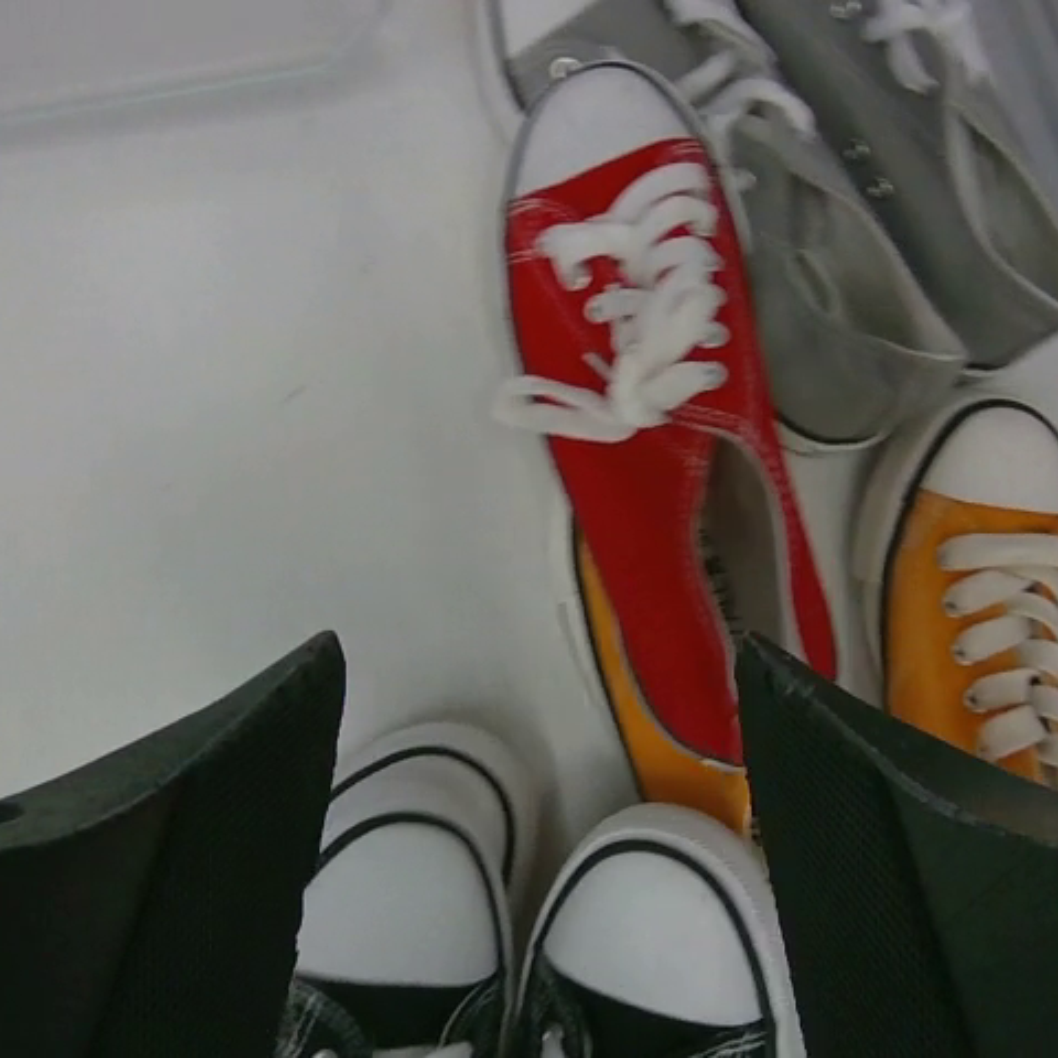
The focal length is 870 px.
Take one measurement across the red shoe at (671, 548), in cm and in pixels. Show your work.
True size ≈ 26.5 cm
Opposite edges: (559, 85), (739, 828)
Apparent size = √((739 - 559)² + (828 - 85)²) = 764 px
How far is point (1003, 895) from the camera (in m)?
0.059
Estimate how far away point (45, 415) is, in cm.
35.5
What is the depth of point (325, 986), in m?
0.248
